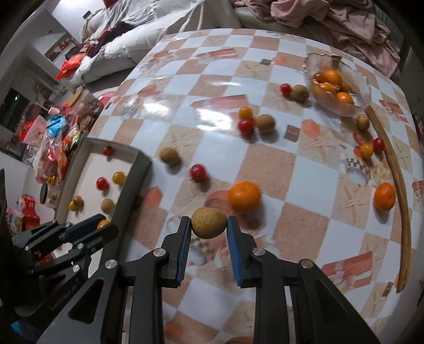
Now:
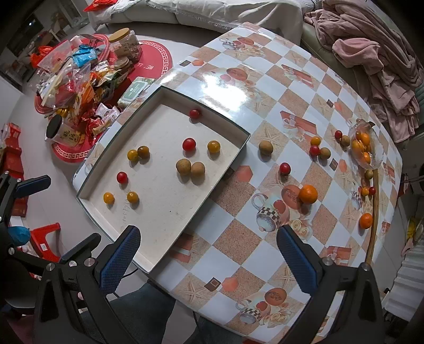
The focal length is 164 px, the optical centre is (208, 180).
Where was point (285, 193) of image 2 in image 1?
[211, 207]
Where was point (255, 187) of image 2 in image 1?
[167, 210]
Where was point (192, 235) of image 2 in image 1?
hidden
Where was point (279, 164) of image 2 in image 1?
[194, 169]
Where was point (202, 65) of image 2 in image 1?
[119, 100]
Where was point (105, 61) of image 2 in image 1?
[75, 124]
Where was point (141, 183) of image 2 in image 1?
hidden
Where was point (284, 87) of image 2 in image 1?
[197, 76]
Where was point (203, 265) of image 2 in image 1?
hidden
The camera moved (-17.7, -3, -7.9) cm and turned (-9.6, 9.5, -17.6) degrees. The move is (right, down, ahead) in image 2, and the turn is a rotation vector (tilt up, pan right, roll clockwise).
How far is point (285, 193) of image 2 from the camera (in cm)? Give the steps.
Match in image 1: (211, 207)
Lens distortion: too large to triangulate
Estimated depth ≈ 27.9 cm
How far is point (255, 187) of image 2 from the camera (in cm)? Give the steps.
Match in image 1: (167, 210)
Lens distortion: small
Without the rotation = (167, 210) rotated by (9.6, -9.5, 17.6) degrees = (134, 165)
Disparity in x = 134 − 255 = -121 px
Pixels from centre = 134 − 208 = -74 px
Depth = (focal length × move right − pixels from centre × move ahead) ÷ disparity = (164 × (-17.7) − (-74) × (-7.9)) ÷ (-121) = (-2902.8 − 584.6) ÷ (-121) = -3487.4 ÷ (-121) = 28.8 cm
